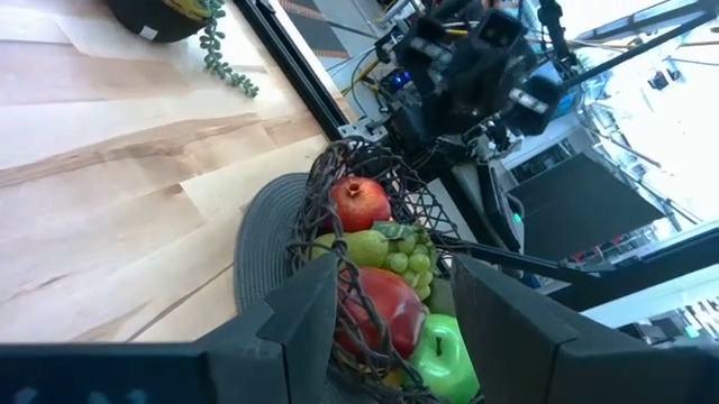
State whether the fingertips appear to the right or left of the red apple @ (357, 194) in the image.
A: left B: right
B: right
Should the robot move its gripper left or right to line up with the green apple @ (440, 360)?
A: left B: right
B: right
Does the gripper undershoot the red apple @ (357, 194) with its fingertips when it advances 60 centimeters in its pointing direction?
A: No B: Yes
A: No
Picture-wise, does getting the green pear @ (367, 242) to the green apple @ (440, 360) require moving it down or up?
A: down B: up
A: down
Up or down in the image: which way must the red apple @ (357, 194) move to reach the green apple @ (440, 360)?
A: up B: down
B: down
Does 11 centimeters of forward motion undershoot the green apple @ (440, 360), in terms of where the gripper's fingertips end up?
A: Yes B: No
A: Yes
